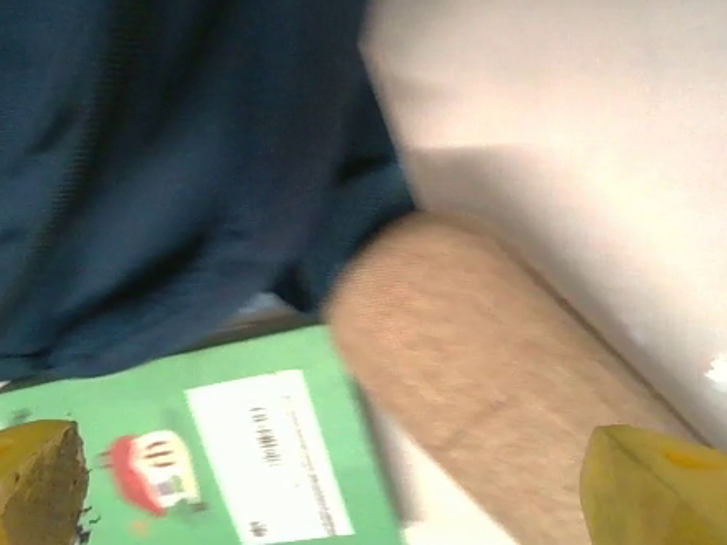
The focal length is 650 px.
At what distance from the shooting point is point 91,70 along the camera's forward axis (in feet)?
0.45

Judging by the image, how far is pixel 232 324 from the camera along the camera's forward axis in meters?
0.23

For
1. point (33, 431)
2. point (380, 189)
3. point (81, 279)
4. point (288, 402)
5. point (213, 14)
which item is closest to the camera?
point (33, 431)

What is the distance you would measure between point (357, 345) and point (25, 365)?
9.5 centimetres

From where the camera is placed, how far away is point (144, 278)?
0.16m

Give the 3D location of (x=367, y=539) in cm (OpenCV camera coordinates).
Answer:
(0.1, 9.3, 23.3)

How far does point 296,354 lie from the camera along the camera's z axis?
218mm

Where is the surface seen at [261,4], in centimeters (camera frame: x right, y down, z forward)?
(-2.2, -5.8, 13.6)

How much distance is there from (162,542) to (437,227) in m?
0.17

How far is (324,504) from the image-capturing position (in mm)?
232

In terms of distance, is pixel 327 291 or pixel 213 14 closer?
pixel 213 14

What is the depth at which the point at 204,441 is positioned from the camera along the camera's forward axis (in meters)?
0.23

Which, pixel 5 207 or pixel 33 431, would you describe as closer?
pixel 33 431

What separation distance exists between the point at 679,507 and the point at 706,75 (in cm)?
14.9

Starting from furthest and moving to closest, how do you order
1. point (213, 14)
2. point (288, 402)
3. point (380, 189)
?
point (288, 402)
point (380, 189)
point (213, 14)

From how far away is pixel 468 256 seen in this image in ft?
0.58

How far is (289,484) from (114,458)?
68mm

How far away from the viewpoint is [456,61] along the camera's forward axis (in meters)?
0.19

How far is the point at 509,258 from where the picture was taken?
0.18 m

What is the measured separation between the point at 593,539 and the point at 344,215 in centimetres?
11.1

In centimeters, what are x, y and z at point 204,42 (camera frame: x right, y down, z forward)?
(-3.5, -5.1, 13.8)

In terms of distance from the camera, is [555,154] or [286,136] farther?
[555,154]

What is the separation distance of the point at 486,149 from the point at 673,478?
137 millimetres
